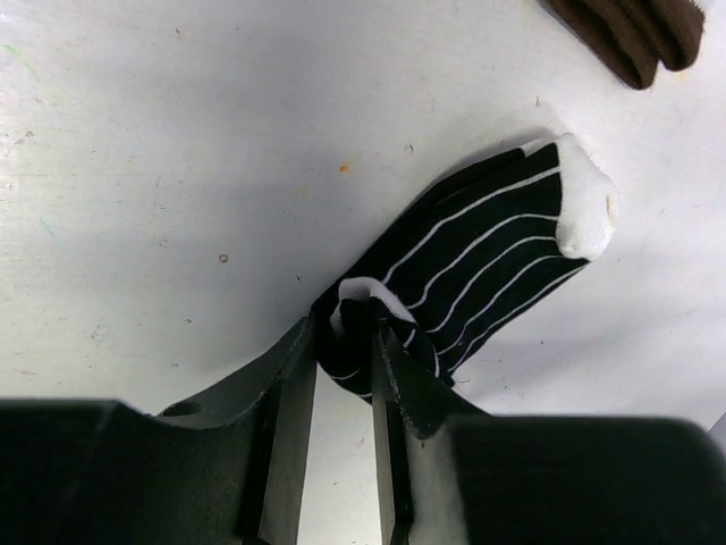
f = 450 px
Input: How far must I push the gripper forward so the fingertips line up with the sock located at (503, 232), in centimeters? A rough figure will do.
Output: 3 cm
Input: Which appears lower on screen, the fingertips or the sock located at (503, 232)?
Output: the fingertips
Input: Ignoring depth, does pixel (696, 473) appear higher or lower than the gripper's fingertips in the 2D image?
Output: lower
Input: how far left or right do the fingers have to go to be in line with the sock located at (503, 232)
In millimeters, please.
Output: 54 mm to the right
